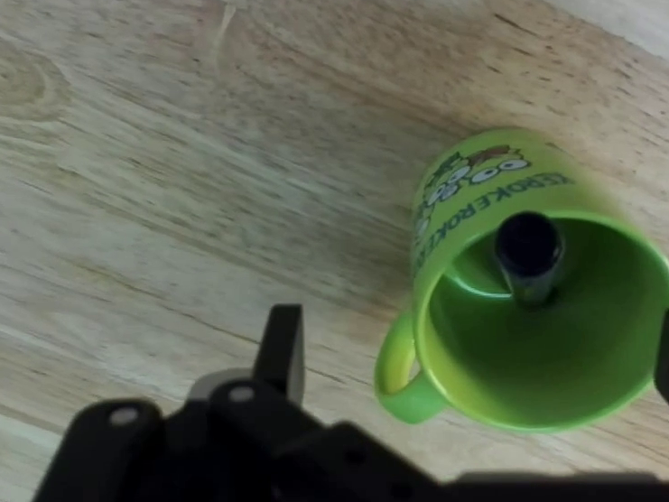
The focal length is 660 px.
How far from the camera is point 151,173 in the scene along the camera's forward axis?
303 mm

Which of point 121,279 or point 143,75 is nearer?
point 143,75

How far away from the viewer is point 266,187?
30.2cm

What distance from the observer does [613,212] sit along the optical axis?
197mm

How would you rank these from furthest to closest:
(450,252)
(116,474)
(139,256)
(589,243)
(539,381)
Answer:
1. (139,256)
2. (589,243)
3. (539,381)
4. (450,252)
5. (116,474)

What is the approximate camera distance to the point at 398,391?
25.5 centimetres

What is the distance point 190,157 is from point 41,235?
8.7cm

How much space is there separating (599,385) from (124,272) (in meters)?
0.222

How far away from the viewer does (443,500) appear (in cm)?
8.1

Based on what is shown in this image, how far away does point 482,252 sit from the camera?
29.5cm

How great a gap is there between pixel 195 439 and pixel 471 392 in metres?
0.146

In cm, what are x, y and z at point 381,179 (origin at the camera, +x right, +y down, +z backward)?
(2.1, -3.2, -29.5)

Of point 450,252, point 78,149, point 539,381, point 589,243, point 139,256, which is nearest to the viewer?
point 450,252

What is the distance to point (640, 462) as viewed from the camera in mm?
354

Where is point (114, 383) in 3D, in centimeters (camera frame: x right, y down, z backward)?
(-11.7, 7.1, -35.8)

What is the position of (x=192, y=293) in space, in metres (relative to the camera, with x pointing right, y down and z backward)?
(-0.070, 0.021, -0.330)

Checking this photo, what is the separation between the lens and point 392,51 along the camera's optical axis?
10.67 inches

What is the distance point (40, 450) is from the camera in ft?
1.258

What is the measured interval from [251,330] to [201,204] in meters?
0.071

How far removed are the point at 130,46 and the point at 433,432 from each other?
24.2 cm

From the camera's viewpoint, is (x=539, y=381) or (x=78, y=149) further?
(x=78, y=149)

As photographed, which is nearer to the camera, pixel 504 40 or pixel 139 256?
pixel 504 40

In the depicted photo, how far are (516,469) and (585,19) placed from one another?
0.775 feet
